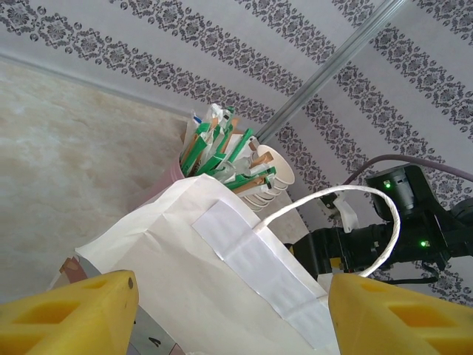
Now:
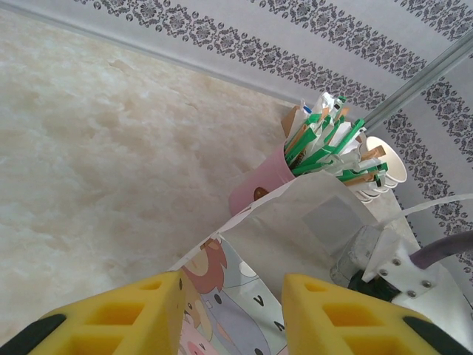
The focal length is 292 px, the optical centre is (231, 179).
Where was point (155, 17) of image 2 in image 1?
[28, 24]
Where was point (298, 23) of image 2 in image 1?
[189, 41]
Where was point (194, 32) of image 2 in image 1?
[79, 45]
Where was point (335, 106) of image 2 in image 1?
[225, 116]
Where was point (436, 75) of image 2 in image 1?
[311, 92]
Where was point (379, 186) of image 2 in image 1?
[270, 188]
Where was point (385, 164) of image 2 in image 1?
[273, 168]
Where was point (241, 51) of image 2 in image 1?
[133, 66]
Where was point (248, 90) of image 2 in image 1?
[144, 106]
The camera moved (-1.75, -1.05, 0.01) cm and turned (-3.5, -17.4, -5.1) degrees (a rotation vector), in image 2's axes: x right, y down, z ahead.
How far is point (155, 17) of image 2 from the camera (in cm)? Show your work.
Match in image 1: (28, 24)
Lens distortion: small
Corrected for the turn = (28, 24) rotated by (3.5, 17.4, 5.1) degrees = (148, 12)
Shift in x = 148 - 155 = -7 px, too small to triangulate
Depth ~ 58.6 cm
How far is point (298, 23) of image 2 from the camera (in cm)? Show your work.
Match in image 1: (189, 41)
Lens distortion: small
Corrected for the turn = (189, 41) rotated by (3.5, 17.4, 5.1) degrees = (292, 18)
Shift in x = 292 - 298 = -6 px, too small to triangulate
Depth ~ 64.8 cm
